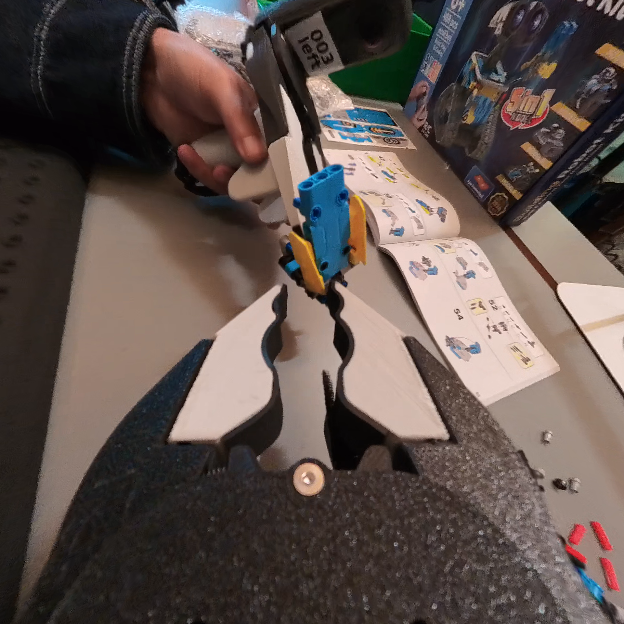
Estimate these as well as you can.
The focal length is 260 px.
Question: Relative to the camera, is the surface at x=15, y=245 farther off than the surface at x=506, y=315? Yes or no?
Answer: no

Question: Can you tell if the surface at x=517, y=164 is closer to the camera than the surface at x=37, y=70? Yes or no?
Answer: no

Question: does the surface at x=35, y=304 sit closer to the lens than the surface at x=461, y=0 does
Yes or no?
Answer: yes

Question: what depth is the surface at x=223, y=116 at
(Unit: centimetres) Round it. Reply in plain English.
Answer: Its depth is about 18 centimetres.

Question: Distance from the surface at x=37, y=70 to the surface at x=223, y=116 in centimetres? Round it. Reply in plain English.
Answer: Just about 14 centimetres.

